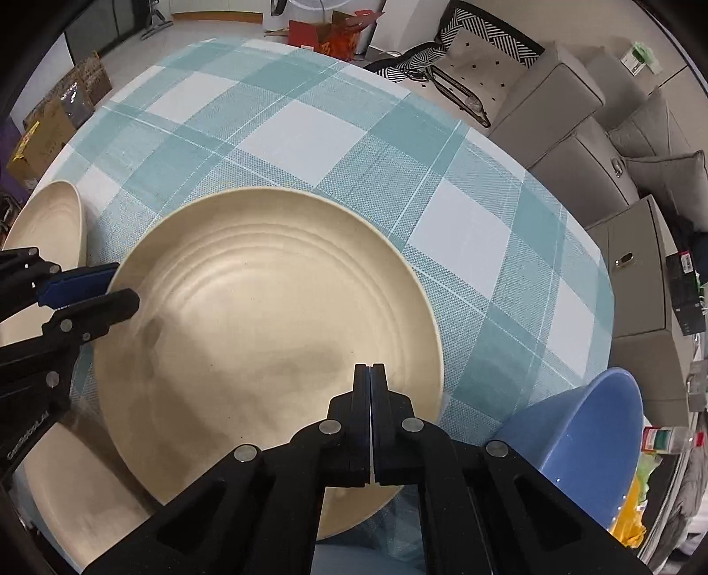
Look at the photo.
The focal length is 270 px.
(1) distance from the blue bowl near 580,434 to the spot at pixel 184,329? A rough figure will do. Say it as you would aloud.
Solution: Twenty-nine centimetres.
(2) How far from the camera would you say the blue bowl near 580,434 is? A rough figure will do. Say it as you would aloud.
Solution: Fifteen centimetres.
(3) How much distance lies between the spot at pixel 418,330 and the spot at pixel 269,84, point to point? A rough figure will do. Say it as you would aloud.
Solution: Twenty-six centimetres.
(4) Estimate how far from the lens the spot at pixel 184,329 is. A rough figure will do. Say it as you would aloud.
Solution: Thirteen centimetres.
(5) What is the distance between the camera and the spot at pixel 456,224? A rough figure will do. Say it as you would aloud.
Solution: Nineteen centimetres.
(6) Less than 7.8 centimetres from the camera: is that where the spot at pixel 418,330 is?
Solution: No.
